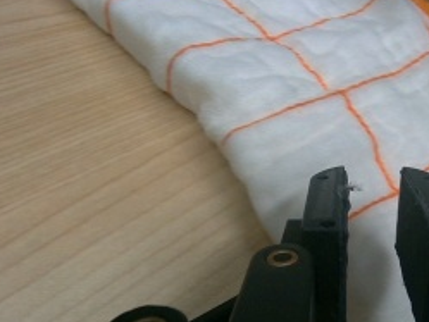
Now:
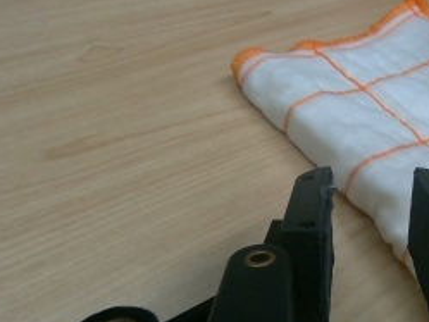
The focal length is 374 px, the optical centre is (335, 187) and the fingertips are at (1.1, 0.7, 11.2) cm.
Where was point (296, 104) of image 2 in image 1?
out of view
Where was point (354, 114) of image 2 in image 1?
[183, 7]
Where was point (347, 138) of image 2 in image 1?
[163, 28]
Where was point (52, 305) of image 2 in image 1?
out of view
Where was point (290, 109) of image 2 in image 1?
[106, 3]
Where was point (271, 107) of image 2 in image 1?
[90, 5]
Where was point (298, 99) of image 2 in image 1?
out of view
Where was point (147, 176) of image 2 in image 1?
out of view
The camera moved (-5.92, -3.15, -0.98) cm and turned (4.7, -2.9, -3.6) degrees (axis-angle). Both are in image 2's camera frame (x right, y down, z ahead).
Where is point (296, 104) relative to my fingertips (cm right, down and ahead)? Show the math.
Same point in image 1: out of view, so can't triangulate
Depth ≈ 17.0 cm
Right of the camera = (x - centre x) * depth / focal length = (296 - 335) * 17.0 / 374 = -1.8 cm
Down from the camera = (y - centre y) * depth / focal length = (104 - 187) * 17.0 / 374 = -3.8 cm
Offset = (right, down, depth) - fingertips = (-1.8, -3.8, 17.0) - (1.1, 0.7, 11.2) = (-2.9, -4.5, 5.8) cm
If I closed now, would that point be between the fingertips? no
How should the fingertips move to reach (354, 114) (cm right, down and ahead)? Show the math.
Same point in image 1: (183, 7)
Lens distortion: small
Without the rotation = (183, 7) rotated by (-4.7, 2.9, 3.6) degrees = (219, 38)
Shift in x = 219 - 354 = -135 px
Pixels from centre = 219 - 335 = -116 px
Depth = (focal length * move right - pixels from centre * move ahead) / shift = (374 * (-5.92) - (-116) * (-0.98)) / (-135) = (-2214.08 - 113.68) / (-135) = -2327.76 / (-135) = 17.2 cm
Right of the camera = (x - centre x) * depth / focal length = (354 - 335) * 17.2 / 374 = 0.9 cm
Down from the camera = (y - centre y) * depth / focal length = (114 - 187) * 17.2 / 374 = -3.4 cm
Offset = (right, down, depth) - fingertips = (0.9, -3.4, 17.2) - (1.1, 0.7, 11.2) = (-0.2, -4.1, 6.0) cm
If I closed now, would that point be between the fingertips? no
